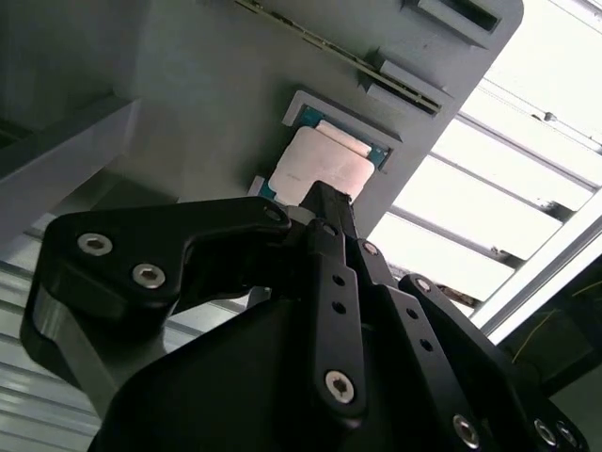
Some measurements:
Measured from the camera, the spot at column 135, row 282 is 6.8 cm away.
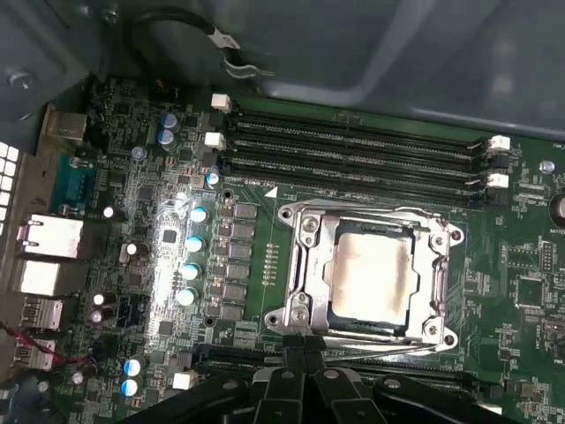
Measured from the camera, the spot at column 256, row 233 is 18.7 cm away.
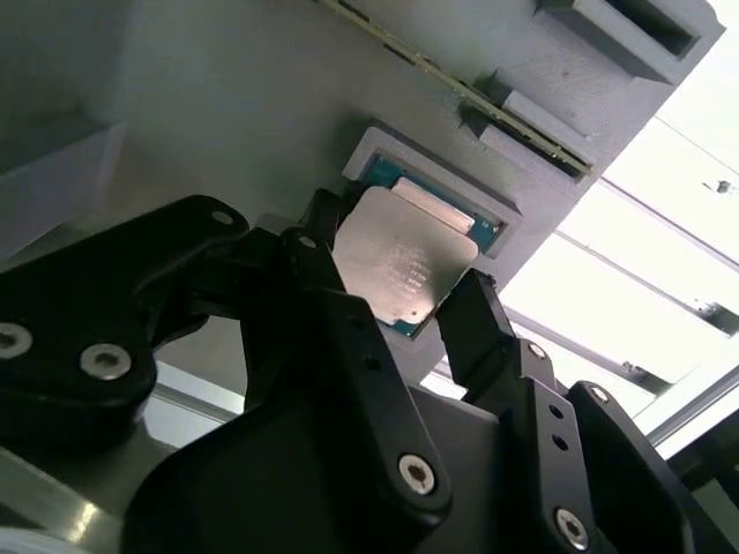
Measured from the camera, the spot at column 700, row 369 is 19.8 cm away.
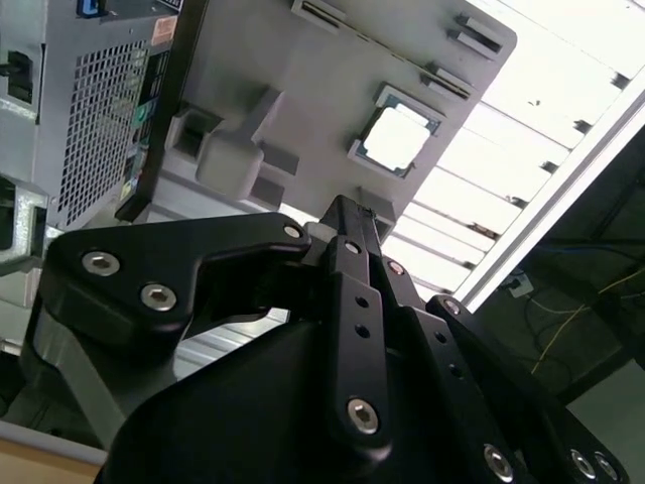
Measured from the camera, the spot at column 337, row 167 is 35.1 cm away.
